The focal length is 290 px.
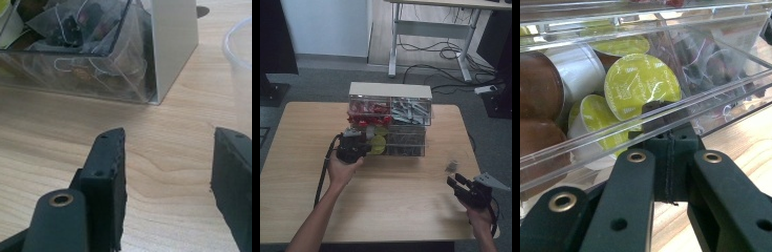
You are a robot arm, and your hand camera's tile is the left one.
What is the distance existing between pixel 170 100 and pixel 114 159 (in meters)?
0.201

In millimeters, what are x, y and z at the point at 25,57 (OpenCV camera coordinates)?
(-89, -61, 268)

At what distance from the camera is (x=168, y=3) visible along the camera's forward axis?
258 mm

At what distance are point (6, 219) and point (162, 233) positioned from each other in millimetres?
117

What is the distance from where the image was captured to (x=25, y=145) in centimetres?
27.6

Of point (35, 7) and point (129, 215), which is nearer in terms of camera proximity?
point (129, 215)

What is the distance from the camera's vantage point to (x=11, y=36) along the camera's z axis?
0.291 m

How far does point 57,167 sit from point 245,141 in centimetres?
18.3

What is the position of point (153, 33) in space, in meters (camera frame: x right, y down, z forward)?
(0.023, -0.077, 0.242)

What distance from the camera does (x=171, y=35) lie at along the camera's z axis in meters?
0.274

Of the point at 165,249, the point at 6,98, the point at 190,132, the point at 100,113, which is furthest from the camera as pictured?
the point at 6,98

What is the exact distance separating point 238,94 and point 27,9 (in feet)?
0.785

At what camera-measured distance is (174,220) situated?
18.1cm

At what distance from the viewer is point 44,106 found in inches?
12.58

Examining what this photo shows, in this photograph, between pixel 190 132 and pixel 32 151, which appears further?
pixel 32 151

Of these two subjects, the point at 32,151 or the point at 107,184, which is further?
the point at 32,151

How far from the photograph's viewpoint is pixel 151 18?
0.781 feet

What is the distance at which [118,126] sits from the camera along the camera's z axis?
0.870 ft

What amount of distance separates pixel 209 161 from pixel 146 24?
0.127m

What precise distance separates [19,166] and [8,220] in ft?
0.179

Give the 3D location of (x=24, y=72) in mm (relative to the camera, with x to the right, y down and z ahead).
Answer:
(-103, -55, 303)

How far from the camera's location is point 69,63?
0.248 m

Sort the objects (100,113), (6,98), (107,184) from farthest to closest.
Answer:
1. (6,98)
2. (100,113)
3. (107,184)
